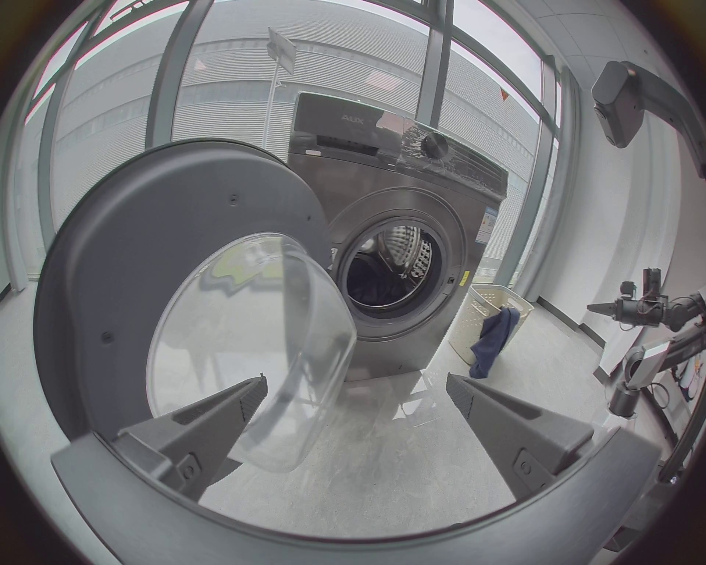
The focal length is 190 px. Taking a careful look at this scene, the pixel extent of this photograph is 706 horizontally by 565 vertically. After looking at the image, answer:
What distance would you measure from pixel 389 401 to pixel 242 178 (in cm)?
77.6

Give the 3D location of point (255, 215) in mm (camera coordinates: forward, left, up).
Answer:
(156, 88, 60)

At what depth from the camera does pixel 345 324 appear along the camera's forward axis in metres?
0.298

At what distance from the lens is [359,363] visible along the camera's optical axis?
639mm

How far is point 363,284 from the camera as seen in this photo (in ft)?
2.425

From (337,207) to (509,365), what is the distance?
122.9 cm

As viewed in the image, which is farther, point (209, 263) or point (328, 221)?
point (328, 221)

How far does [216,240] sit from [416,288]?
23.78 inches

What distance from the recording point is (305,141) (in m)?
0.293

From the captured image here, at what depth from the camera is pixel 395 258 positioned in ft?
2.644

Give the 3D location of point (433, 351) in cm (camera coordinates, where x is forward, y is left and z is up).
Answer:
(72.4, -33.0, -28.6)

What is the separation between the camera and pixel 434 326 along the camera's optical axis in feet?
2.096

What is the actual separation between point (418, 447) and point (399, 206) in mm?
730

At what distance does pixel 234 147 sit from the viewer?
0.400 feet

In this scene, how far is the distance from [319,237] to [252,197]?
6.18 inches

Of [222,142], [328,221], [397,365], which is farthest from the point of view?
[397,365]

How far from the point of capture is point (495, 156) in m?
1.184

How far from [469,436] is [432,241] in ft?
2.359

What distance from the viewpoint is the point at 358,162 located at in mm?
334

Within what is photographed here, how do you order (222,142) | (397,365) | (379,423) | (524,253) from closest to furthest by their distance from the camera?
(222,142) < (379,423) < (397,365) < (524,253)

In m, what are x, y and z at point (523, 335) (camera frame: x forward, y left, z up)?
(1.151, -1.338, -0.422)

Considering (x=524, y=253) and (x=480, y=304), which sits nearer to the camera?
(x=480, y=304)

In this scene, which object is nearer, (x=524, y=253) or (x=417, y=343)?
(x=417, y=343)
